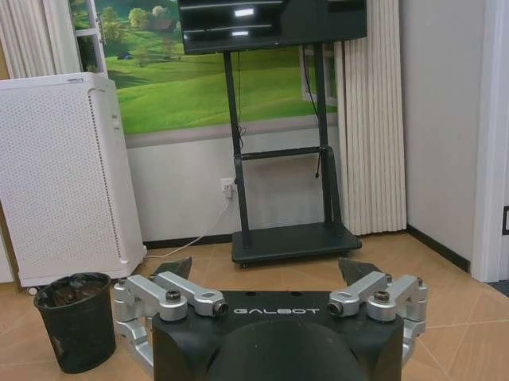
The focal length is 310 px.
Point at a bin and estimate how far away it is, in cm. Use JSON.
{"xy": [75, 321], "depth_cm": 98.1}
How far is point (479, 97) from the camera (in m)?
1.224
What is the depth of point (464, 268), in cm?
142.2
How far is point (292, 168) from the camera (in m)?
1.990
